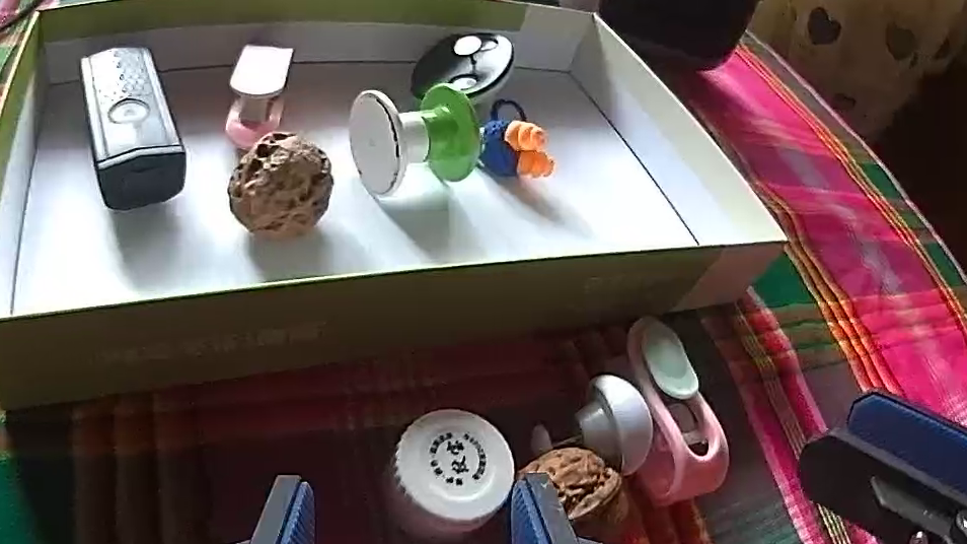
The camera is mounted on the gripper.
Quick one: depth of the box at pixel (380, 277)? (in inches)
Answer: 5 inches
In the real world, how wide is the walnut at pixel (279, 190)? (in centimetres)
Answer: 3 centimetres
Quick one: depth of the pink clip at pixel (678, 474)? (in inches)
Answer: 6 inches
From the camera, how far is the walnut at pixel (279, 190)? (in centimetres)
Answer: 16 centimetres
